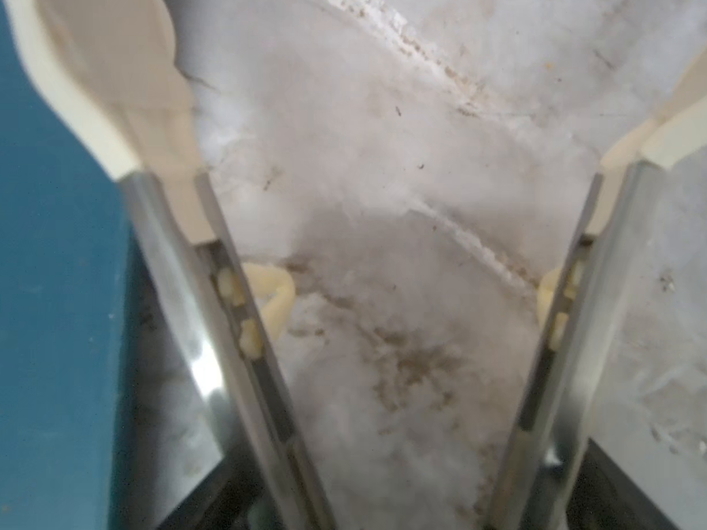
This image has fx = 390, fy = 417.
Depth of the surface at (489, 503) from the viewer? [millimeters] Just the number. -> 100
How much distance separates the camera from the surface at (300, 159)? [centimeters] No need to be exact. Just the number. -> 11
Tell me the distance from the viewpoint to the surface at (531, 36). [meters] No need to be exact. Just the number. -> 0.11
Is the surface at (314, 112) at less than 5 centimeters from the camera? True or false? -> false
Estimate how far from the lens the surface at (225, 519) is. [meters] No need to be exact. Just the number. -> 0.08
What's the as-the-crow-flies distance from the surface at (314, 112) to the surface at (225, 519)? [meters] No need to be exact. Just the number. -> 0.09
